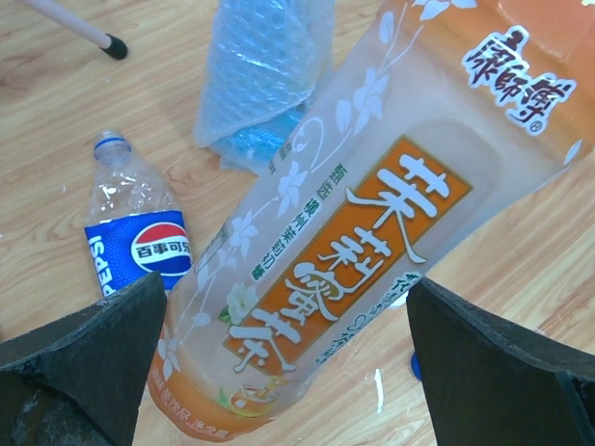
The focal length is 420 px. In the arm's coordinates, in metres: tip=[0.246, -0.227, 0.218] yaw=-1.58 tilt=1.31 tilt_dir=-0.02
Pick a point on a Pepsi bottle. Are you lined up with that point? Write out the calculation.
Pepsi bottle: at (133, 225)
Spot straight below the gripper: (286, 284)
Offset right in the picture: about -0.114 m
Offset up in the picture: about 0.096 m
Picture right, in the arm's axes = (cos(yaw), sin(yaw)) = (cos(-1.58), sin(-1.58)) = (-0.009, -1.000)
Picture up, in the arm's axes = (-sin(yaw), cos(yaw)) = (1.000, -0.009)
Move = offset right * picture right + offset up * picture up = -0.114 * (-0.009, -1.000) + 0.096 * (1.000, -0.009) = (0.097, 0.113) m
Goal = tip + move = (0.246, -0.227) + (0.097, 0.113) = (0.343, -0.114) m
Length of the move = sqrt(0.097^2 + 0.113^2) = 0.149 m
Lined up (within 0.02 m)? 0.149 >= 0.02, so no
